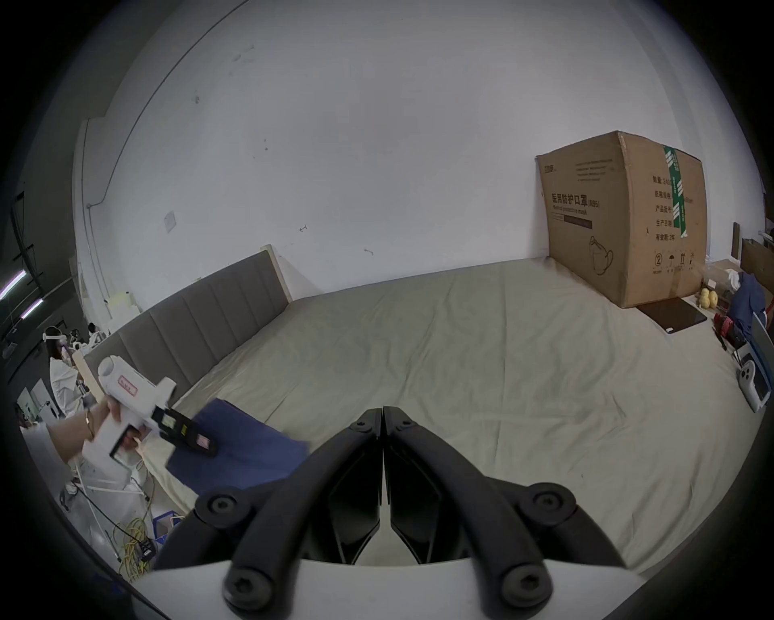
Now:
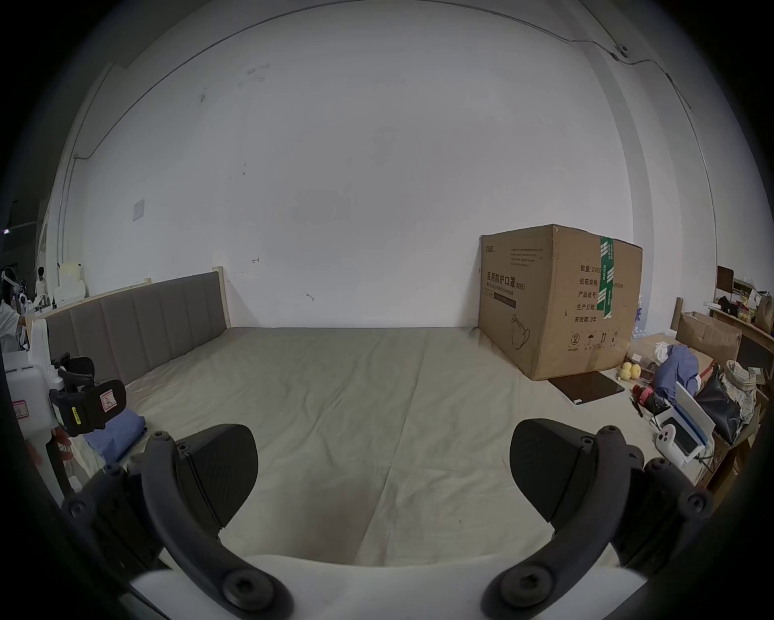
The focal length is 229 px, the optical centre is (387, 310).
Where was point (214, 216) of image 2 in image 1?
[248, 198]
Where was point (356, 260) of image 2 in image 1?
[410, 203]
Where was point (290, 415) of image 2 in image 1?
[375, 378]
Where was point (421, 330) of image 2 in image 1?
[493, 266]
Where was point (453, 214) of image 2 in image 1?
[502, 137]
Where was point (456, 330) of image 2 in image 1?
[529, 262]
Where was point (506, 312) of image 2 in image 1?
[582, 234]
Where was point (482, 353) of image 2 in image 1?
[564, 282]
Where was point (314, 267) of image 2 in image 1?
[366, 219]
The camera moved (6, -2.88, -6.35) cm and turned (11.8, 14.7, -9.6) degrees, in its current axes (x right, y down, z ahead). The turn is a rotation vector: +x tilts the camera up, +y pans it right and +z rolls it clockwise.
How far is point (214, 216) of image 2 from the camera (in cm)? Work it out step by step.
Same point in image 1: (248, 198)
Lens distortion: too large to triangulate
Estimated depth ≈ 109.2 cm
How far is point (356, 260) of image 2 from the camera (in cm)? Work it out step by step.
Same point in image 1: (410, 203)
Lens distortion: too large to triangulate
Estimated depth ≈ 114.1 cm
